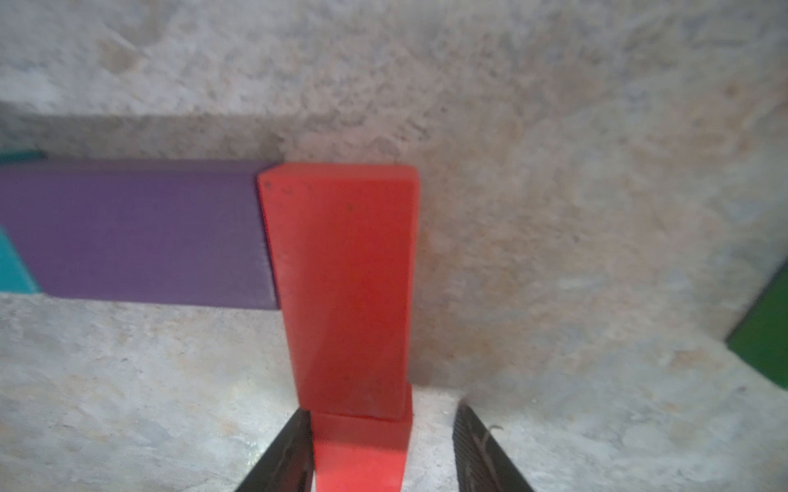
Which is closer to your fingertips, the purple block seen at (x=140, y=231) or the long red block seen at (x=359, y=445)? Answer: The long red block.
